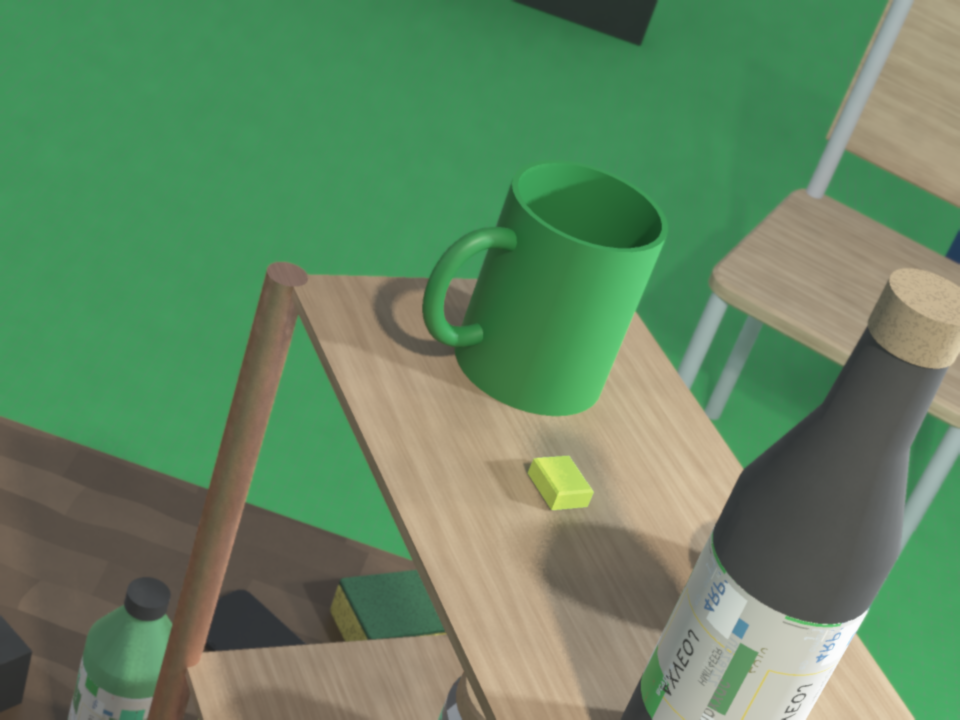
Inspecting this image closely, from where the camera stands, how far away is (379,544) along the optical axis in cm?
256.1

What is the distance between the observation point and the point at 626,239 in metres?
0.863

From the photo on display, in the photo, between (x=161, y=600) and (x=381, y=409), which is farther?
(x=161, y=600)

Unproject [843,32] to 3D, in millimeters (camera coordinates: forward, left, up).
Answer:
(4743, -972, 876)

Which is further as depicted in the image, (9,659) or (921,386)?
(9,659)

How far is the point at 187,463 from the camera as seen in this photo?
8.468 feet

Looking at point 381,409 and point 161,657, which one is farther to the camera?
point 161,657

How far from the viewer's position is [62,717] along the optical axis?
133.4 cm

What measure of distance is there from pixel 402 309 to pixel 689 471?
0.165 meters

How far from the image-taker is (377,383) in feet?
2.732

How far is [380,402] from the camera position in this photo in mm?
821

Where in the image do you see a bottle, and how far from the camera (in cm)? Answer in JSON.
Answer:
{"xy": [124, 656], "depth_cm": 122.0}

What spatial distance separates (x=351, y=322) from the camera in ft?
2.843

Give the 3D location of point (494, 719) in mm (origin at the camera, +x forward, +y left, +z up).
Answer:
(683, -6, -138)

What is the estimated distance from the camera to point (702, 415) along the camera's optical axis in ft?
2.921

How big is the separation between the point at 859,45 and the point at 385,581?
3.531m

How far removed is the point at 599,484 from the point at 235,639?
2.262 ft

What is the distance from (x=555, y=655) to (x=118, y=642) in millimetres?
579
